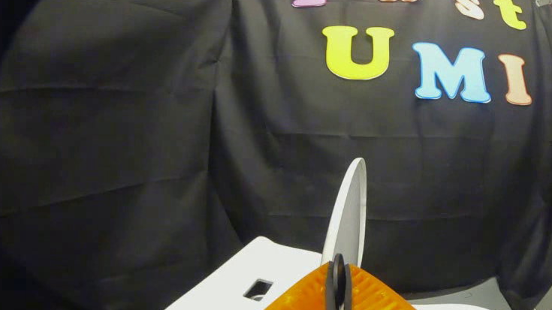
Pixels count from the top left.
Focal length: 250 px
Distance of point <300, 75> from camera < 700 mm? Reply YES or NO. NO
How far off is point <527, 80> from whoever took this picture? about 70.6 cm
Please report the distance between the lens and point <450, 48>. about 86.1 cm
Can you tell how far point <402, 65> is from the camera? about 94.2 cm
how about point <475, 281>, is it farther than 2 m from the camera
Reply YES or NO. NO
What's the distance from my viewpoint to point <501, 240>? about 78.8 cm
